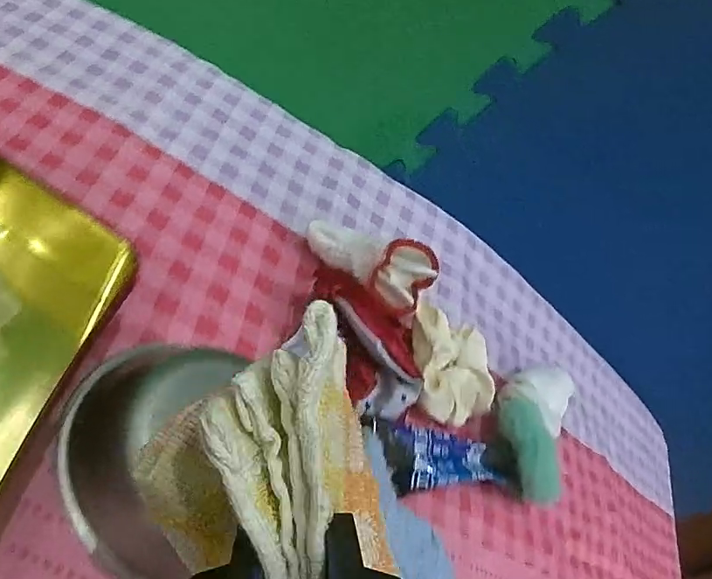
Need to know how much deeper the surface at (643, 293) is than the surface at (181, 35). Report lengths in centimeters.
Estimated 15.6 cm.
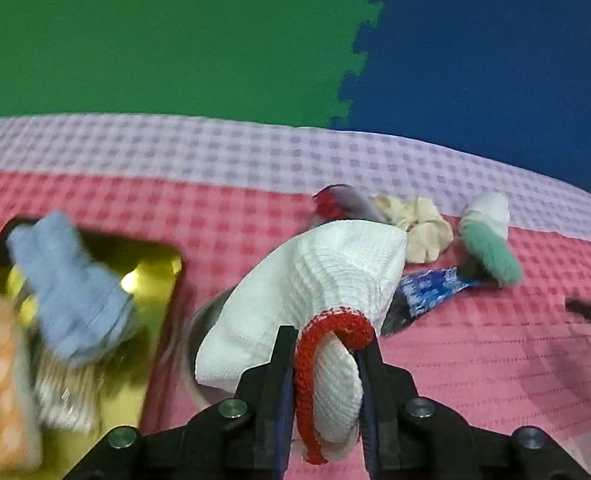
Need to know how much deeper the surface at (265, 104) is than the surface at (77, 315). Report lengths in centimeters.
Estimated 27.2 cm.
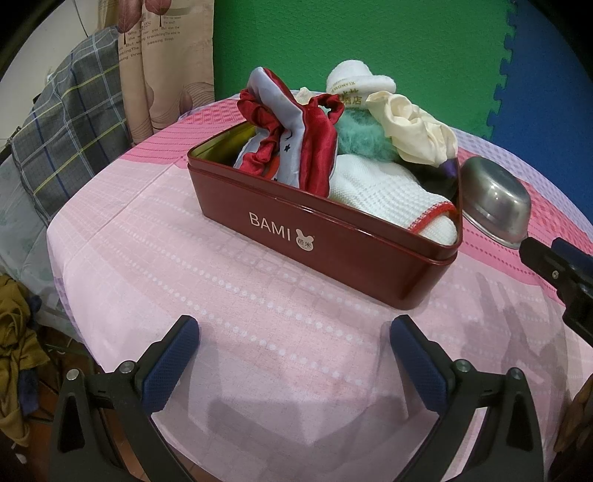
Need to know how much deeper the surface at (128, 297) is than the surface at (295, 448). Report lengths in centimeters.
Estimated 4.6 cm.
